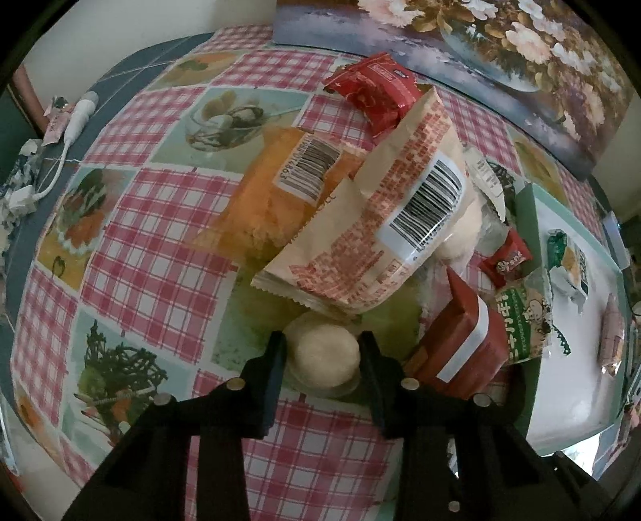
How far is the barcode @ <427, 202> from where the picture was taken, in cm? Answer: 7.7 centimeters
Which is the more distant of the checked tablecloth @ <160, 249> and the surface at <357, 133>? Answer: the surface at <357, 133>
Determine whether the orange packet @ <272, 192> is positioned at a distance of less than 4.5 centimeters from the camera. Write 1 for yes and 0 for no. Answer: 0
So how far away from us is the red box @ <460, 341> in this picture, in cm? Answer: 9.3 centimeters
